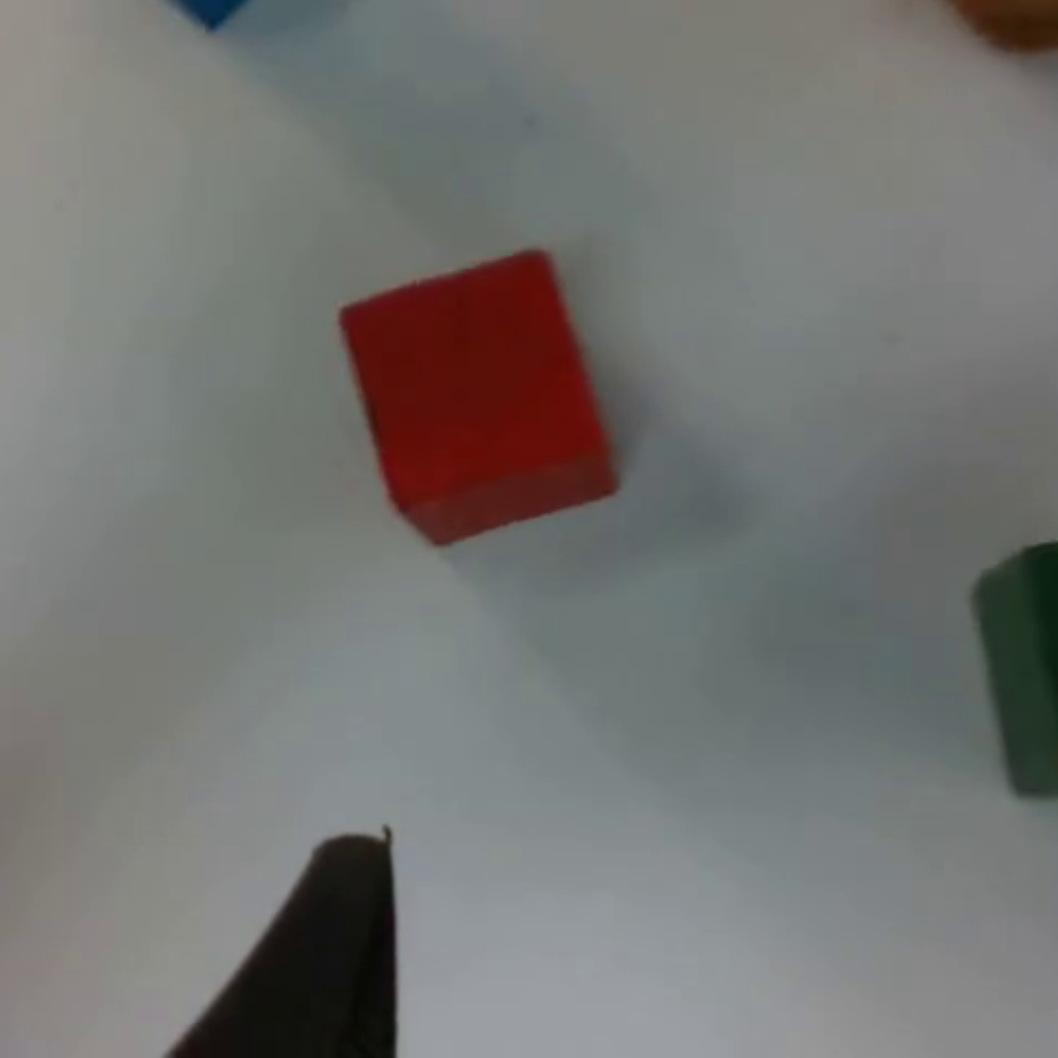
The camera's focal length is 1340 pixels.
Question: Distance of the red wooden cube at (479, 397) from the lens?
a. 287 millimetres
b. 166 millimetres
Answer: a

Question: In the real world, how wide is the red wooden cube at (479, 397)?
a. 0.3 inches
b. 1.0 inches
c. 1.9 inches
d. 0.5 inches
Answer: c

